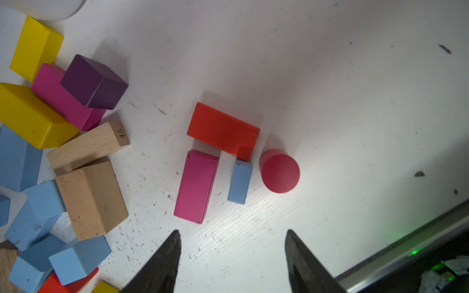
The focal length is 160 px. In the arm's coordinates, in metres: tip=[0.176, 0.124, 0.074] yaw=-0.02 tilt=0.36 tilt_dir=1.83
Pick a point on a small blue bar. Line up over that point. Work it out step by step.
Small blue bar: pixel (240, 181)
Going straight down, the gripper lands at: (239, 205)
Gap right in the picture ≈ 0.001 m
Gap up in the picture ≈ 0.019 m
Picture right, in the arm's axes = (cos(yaw), sin(yaw)) = (cos(-0.02), sin(-0.02)) = (1.000, -0.020)
Picture up, in the arm's axes = (-sin(yaw), cos(yaw)) = (0.020, 1.000)
Move = gap right * picture right + gap up * picture up = 0.001 * (1.000, -0.020) + 0.019 * (0.020, 1.000) = (0.001, 0.019) m
Target = tip + move = (0.176, 0.124) + (0.001, 0.019) = (0.177, 0.143) m
Length of the move = sqrt(0.001^2 + 0.019^2) = 0.019 m
Already lined up (within 0.02 m)? 0.019 < 0.02, so yes
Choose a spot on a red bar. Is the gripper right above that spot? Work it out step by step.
Red bar: pixel (223, 130)
Going straight down, the gripper lands at: (239, 205)
Gap right in the picture ≈ -0.015 m
Gap up in the picture ≈ 0.056 m
Picture right, in the arm's axes = (cos(yaw), sin(yaw)) = (cos(-0.02), sin(-0.02)) = (1.000, -0.020)
Picture up, in the arm's axes = (-sin(yaw), cos(yaw)) = (0.020, 1.000)
Move = gap right * picture right + gap up * picture up = -0.015 * (1.000, -0.020) + 0.056 * (0.020, 1.000) = (-0.014, 0.056) m
Target = tip + move = (0.176, 0.124) + (-0.014, 0.056) = (0.162, 0.180) m
Length of the move = sqrt((-0.014)^2 + 0.056^2) = 0.058 m
Lined up (within 0.02 m)? 0.058 >= 0.02, so no
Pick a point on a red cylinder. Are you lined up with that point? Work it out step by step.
Red cylinder: pixel (279, 172)
Going straight down, the gripper lands at: (239, 205)
Gap right in the picture ≈ 0.031 m
Gap up in the picture ≈ 0.026 m
Picture right, in the arm's axes = (cos(yaw), sin(yaw)) = (cos(-0.02), sin(-0.02)) = (1.000, -0.020)
Picture up, in the arm's axes = (-sin(yaw), cos(yaw)) = (0.020, 1.000)
Move = gap right * picture right + gap up * picture up = 0.031 * (1.000, -0.020) + 0.026 * (0.020, 1.000) = (0.032, 0.025) m
Target = tip + move = (0.176, 0.124) + (0.032, 0.025) = (0.208, 0.149) m
Length of the move = sqrt(0.032^2 + 0.025^2) = 0.041 m
Lined up (within 0.02 m)? 0.041 >= 0.02, so no
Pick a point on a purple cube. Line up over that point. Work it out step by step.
Purple cube: pixel (94, 82)
Going straight down, the gripper lands at: (239, 205)
Gap right in the picture ≈ -0.118 m
Gap up in the picture ≈ 0.092 m
Picture right, in the arm's axes = (cos(yaw), sin(yaw)) = (cos(-0.02), sin(-0.02)) = (1.000, -0.020)
Picture up, in the arm's axes = (-sin(yaw), cos(yaw)) = (0.020, 1.000)
Move = gap right * picture right + gap up * picture up = -0.118 * (1.000, -0.020) + 0.092 * (0.020, 1.000) = (-0.116, 0.094) m
Target = tip + move = (0.176, 0.124) + (-0.116, 0.094) = (0.060, 0.218) m
Length of the move = sqrt((-0.116)^2 + 0.094^2) = 0.149 m
Already lined up (within 0.02 m)? 0.149 >= 0.02, so no
